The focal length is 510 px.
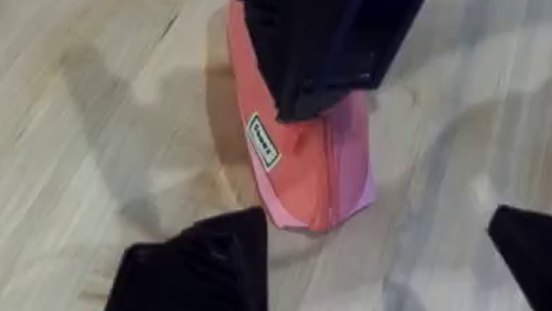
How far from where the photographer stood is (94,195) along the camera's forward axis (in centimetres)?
35.3

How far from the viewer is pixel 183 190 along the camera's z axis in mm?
362

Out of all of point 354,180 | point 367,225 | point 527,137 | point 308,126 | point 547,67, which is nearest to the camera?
point 308,126

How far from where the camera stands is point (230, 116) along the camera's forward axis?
0.39 m

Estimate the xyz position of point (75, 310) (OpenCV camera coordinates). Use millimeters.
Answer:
(-128, 99, 317)

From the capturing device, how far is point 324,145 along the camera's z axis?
0.974ft

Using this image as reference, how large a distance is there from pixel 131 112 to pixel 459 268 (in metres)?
0.27

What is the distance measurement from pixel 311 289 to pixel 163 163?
13.9 centimetres

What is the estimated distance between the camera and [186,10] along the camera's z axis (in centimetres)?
43.7

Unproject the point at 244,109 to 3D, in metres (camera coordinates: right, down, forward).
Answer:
(-0.022, -0.032, 0.360)

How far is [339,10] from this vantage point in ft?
0.59

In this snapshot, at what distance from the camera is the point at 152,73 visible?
405 mm

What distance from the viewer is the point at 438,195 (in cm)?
38.3

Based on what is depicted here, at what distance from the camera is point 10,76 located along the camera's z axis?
39.0 cm

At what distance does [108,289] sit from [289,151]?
14.8 centimetres

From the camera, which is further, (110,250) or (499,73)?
(499,73)

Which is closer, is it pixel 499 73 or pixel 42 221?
pixel 42 221

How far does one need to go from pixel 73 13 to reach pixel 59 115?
0.10 m

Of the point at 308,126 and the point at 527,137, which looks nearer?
the point at 308,126

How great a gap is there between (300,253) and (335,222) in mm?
40

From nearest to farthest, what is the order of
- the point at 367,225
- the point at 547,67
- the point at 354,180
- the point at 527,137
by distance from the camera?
the point at 354,180, the point at 367,225, the point at 527,137, the point at 547,67

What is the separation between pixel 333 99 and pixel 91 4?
0.968 feet

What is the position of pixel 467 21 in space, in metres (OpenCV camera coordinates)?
(0.171, -0.119, 0.466)
